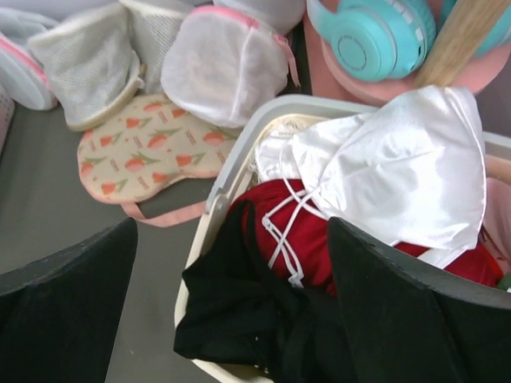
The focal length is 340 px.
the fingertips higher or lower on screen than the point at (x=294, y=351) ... higher
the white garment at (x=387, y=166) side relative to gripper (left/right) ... right
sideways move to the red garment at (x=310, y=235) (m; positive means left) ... -0.067
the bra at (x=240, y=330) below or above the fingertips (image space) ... below
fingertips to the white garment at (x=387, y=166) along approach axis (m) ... 0.094
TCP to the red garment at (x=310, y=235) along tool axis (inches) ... 2.9
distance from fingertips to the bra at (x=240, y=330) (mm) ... 126
